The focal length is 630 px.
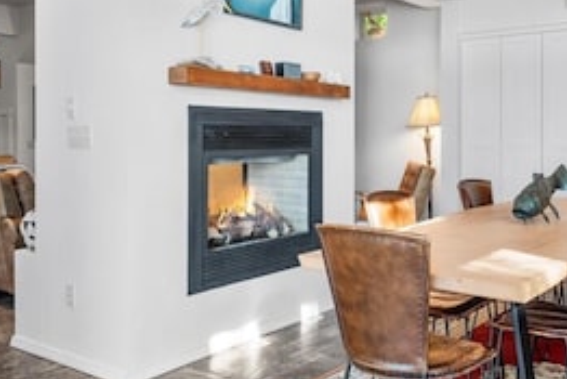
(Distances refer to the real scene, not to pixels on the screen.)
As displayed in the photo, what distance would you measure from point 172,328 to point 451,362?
1.81m

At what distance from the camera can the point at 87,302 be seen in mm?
3383

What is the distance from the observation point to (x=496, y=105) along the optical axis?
18.2 ft

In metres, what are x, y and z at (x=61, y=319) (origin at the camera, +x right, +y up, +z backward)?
(-1.12, -0.66, -3.55)

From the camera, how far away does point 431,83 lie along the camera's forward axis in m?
6.84

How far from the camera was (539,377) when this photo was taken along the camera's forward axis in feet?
9.67

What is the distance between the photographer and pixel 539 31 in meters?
5.20

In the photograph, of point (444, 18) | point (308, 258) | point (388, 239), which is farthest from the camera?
point (444, 18)

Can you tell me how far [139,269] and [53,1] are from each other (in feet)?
4.92

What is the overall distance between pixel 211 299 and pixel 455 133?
130 inches

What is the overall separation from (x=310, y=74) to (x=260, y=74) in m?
0.47

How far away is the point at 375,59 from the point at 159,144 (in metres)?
4.62

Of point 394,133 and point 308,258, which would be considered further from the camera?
point 394,133

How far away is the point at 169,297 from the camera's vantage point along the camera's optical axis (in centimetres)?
336

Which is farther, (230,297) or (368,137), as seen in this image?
(368,137)

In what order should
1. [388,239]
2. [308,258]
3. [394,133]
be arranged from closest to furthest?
[388,239], [308,258], [394,133]

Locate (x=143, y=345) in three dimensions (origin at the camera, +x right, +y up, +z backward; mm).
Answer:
(-644, -735, -3240)

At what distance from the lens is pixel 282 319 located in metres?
4.03

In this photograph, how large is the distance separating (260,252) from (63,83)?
1431mm

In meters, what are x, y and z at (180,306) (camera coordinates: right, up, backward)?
(-0.50, -0.59, -3.41)

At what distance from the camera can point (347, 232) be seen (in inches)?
73.5

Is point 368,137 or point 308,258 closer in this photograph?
point 308,258

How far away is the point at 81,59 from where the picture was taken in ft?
10.8
